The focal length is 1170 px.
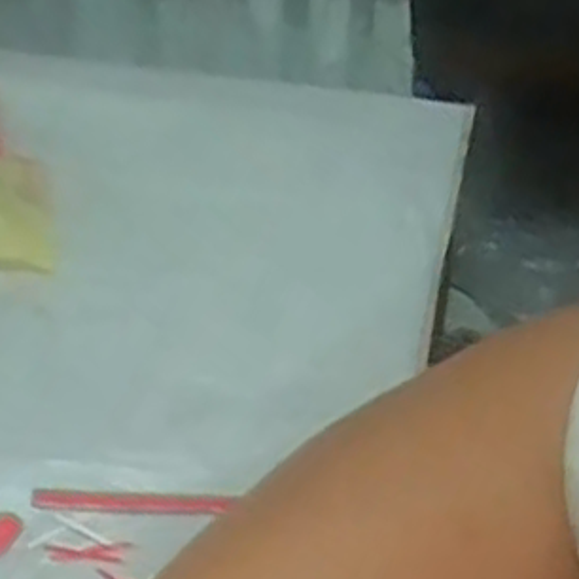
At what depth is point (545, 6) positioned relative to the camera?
1178mm

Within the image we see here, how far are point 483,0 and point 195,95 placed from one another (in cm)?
47.3

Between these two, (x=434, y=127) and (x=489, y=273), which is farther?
(x=489, y=273)

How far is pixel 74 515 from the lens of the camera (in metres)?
0.57

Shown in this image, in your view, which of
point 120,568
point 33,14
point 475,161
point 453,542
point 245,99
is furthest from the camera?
point 475,161

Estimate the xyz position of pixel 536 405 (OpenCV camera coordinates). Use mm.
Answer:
(59, 28, 279)

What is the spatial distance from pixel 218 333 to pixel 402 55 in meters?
0.63

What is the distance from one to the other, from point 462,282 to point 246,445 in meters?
0.95

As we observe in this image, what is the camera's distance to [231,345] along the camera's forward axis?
2.239 feet

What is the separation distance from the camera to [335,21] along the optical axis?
4.075 ft

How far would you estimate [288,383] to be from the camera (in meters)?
0.66

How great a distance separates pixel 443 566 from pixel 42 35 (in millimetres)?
1091

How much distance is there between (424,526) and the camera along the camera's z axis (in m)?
0.26

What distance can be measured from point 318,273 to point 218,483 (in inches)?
7.26

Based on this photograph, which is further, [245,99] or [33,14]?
[33,14]

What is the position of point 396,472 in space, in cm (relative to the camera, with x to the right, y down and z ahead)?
(2.5, 4.3, 27.2)

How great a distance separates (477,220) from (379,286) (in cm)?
78.0

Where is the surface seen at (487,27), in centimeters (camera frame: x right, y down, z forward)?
(21.2, -28.0, 127.8)

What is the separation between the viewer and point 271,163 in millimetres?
800

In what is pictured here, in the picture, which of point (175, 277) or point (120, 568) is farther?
point (175, 277)

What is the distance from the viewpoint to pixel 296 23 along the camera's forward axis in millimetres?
1249

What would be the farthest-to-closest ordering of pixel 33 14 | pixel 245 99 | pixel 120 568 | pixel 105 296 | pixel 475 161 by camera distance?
pixel 475 161
pixel 33 14
pixel 245 99
pixel 105 296
pixel 120 568

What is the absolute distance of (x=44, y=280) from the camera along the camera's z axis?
703 millimetres
